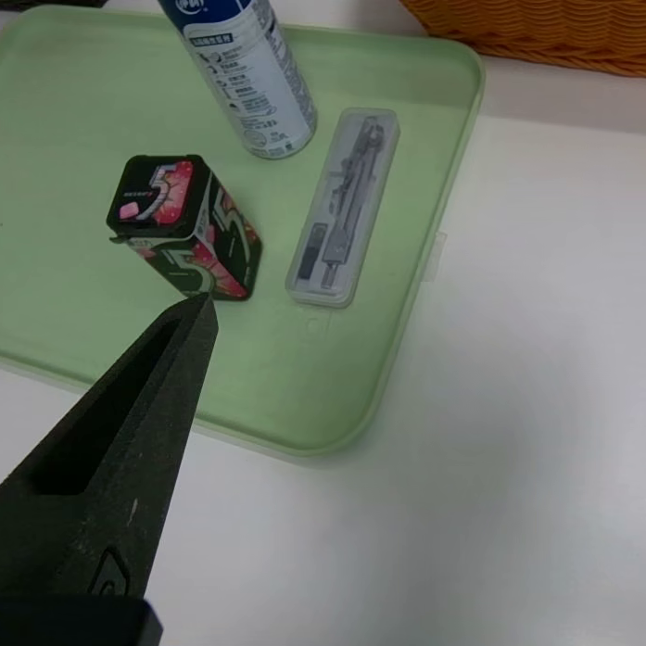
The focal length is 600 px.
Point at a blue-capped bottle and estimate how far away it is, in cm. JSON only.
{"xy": [229, 29], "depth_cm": 28.4}
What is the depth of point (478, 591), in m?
0.26
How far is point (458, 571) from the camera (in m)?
0.27
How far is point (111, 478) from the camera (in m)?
0.07
